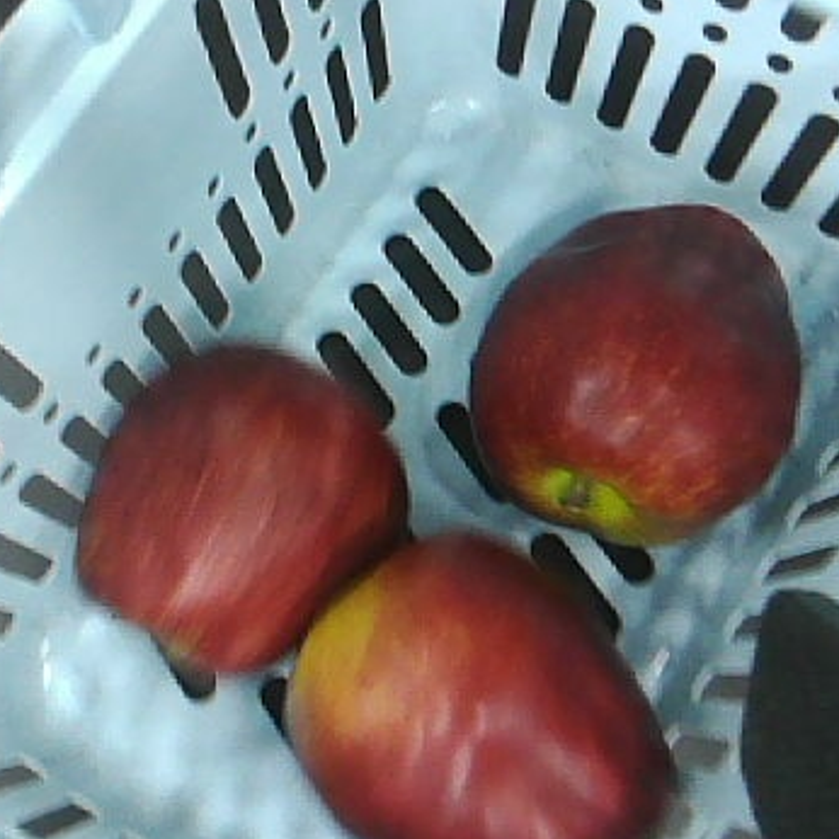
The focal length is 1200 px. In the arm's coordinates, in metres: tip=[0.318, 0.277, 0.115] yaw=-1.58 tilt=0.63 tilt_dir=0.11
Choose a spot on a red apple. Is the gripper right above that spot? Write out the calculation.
Red apple: at (248, 491)
Going straight down, the gripper lands at: (352, 688)
Gap right in the image ~ -0.024 m
Gap up in the image ~ 0.043 m
Image right, in the arm's axes = (cos(yaw), sin(yaw)) = (cos(-1.58), sin(-1.58)) = (-0.009, -1.000)
Image up, in the arm's axes = (-sin(yaw), cos(yaw)) = (1.000, -0.009)
Move = gap right * image right + gap up * image up = -0.024 * (-0.009, -1.000) + 0.043 * (1.000, -0.009) = (0.043, 0.024) m
Target = tip + move = (0.318, 0.277) + (0.043, 0.024) = (0.361, 0.301) m
Length of the move = sqrt(0.043**2 + 0.024**2) = 0.049 m
Lined up (within 0.02 m)? 0.049 >= 0.02, so no
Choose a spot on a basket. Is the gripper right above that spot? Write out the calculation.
Basket: at (394, 56)
Going straight down, the gripper lands at: (352, 688)
Gap right in the image ~ 0.009 m
Gap up in the image ~ 0.159 m
Image right, in the arm's axes = (cos(yaw), sin(yaw)) = (cos(-1.58), sin(-1.58)) = (-0.009, -1.000)
Image up, in the arm's axes = (-sin(yaw), cos(yaw)) = (1.000, -0.009)
Move = gap right * image right + gap up * image up = 0.009 * (-0.009, -1.000) + 0.159 * (1.000, -0.009) = (0.159, -0.010) m
Target = tip + move = (0.318, 0.277) + (0.159, -0.010) = (0.477, 0.267) m
Length of the move = sqrt(0.159**2 + (-0.010)**2) = 0.159 m
Lined up (within 0.02 m)? 0.159 >= 0.02, so no
